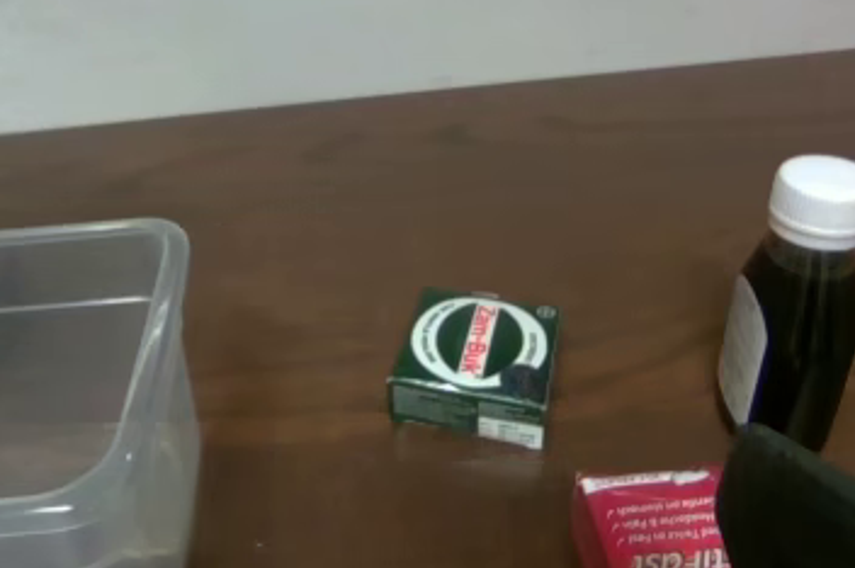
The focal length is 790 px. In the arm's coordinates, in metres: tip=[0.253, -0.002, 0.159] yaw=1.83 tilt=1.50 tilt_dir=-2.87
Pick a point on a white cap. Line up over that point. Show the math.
White cap: at (824, 202)
Spot straight below the gripper: below the picture
Gap right in the picture ≈ 0.149 m
Gap up in the picture ≈ 0.151 m
Picture right, in the arm's axes = (cos(yaw), sin(yaw)) = (cos(1.83), sin(1.83)) = (-0.256, 0.967)
Picture up, in the arm's axes = (-sin(yaw), cos(yaw)) = (-0.967, -0.256)
Move = gap right × picture right + gap up × picture up = 0.149 × (-0.256, 0.967) + 0.151 × (-0.967, -0.256) = (-0.184, 0.105) m
New position = tip + move = (0.253, -0.002) + (-0.184, 0.105) = (0.069, 0.103) m
Distance to move = √((-0.184)² + 0.105²) = 0.212 m
Already lined up (within 0.02 m)? 0.212 ≥ 0.02, so no
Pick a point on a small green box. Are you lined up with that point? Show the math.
Small green box: at (477, 355)
Spot straight below the gripper: below the picture
Gap right in the picture ≈ 0.041 m
Gap up in the picture ≈ 0.185 m
Picture right, in the arm's axes = (cos(yaw), sin(yaw)) = (cos(1.83), sin(1.83)) = (-0.256, 0.967)
Picture up, in the arm's axes = (-sin(yaw), cos(yaw)) = (-0.967, -0.256)
Move = gap right × picture right + gap up × picture up = 0.041 × (-0.256, 0.967) + 0.185 × (-0.967, -0.256) = (-0.189, -0.008) m
New position = tip + move = (0.253, -0.002) + (-0.189, -0.008) = (0.064, -0.010) m
Distance to move = √((-0.189)² + (-0.008)²) = 0.189 m
Lined up (within 0.02 m)? 0.189 ≥ 0.02, so no
